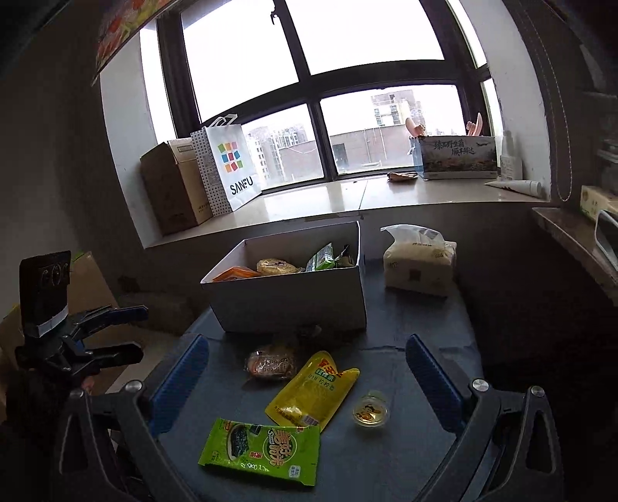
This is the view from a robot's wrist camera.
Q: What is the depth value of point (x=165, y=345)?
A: ~0.868 meters
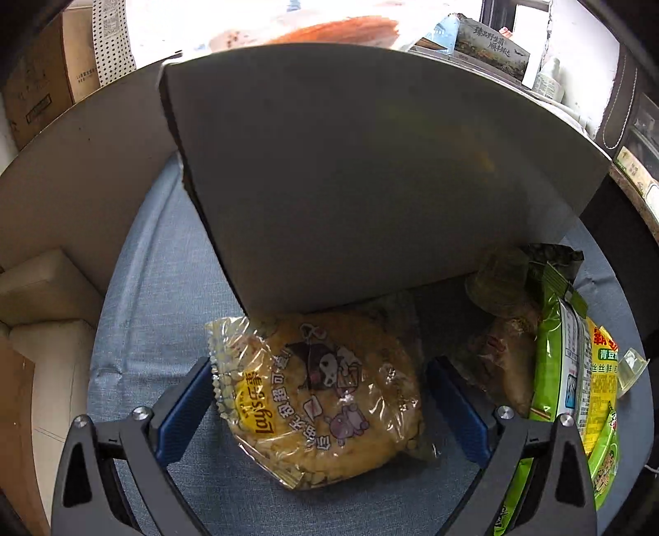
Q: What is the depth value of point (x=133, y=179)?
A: ~0.287 meters
